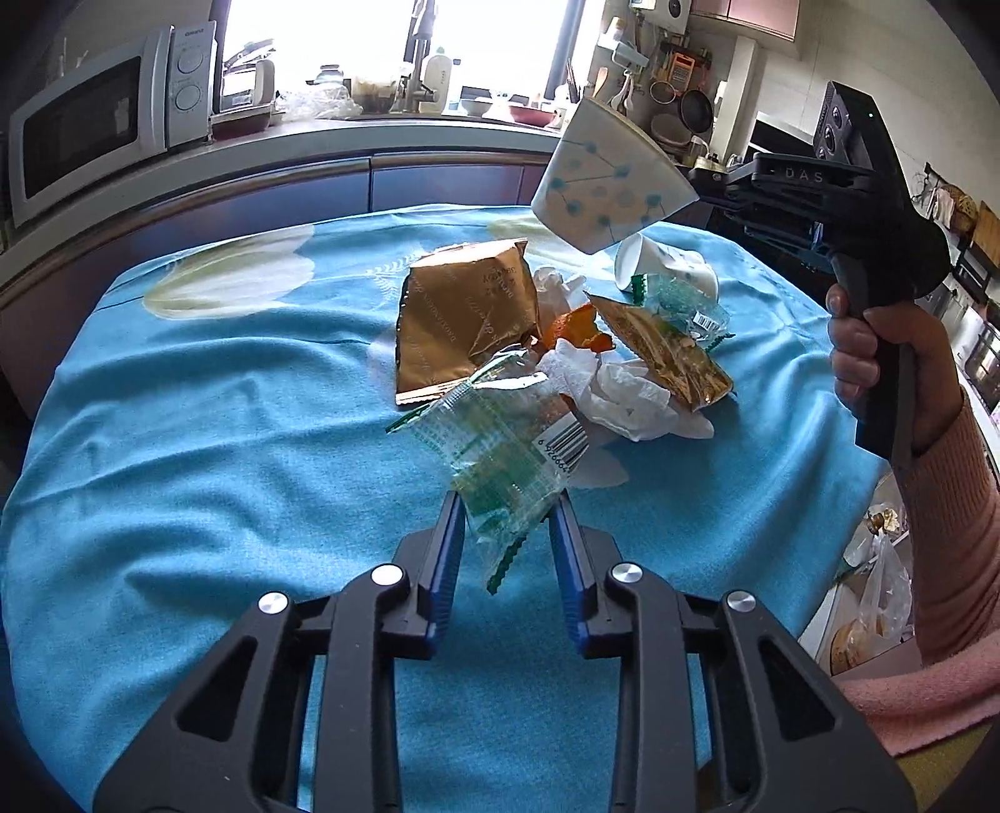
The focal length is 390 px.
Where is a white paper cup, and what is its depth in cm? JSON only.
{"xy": [609, 178], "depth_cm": 17.3}
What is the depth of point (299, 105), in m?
0.632
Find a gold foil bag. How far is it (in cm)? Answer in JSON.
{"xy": [465, 319], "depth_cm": 19.2}
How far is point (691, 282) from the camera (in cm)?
28.0
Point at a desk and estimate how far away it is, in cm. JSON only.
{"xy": [187, 438], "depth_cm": 13.4}
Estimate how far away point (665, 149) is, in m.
1.529
